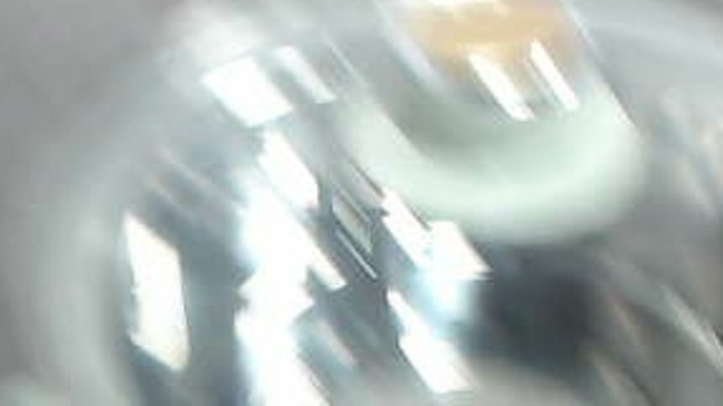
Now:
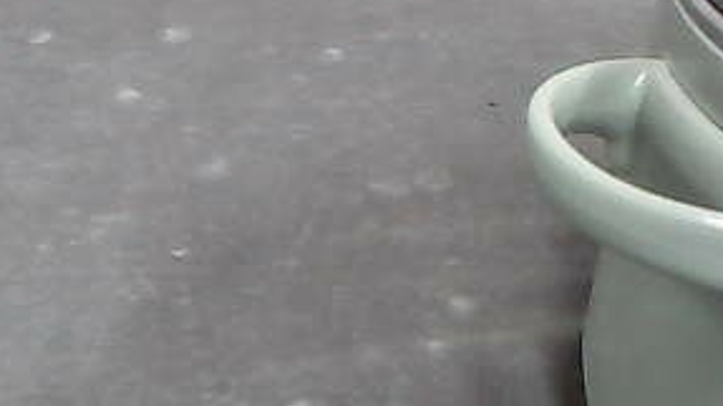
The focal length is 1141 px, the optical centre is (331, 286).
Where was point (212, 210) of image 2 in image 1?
out of view
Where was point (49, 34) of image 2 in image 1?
out of view
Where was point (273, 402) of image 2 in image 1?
out of view
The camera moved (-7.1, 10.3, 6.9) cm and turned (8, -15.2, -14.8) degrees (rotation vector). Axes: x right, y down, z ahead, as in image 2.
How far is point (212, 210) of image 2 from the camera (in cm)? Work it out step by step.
Same point in image 1: out of view, so can't triangulate
Estimated depth ≈ 42.0 cm
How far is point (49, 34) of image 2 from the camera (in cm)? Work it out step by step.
Same point in image 1: out of view, so can't triangulate
Estimated depth ≈ 56.7 cm
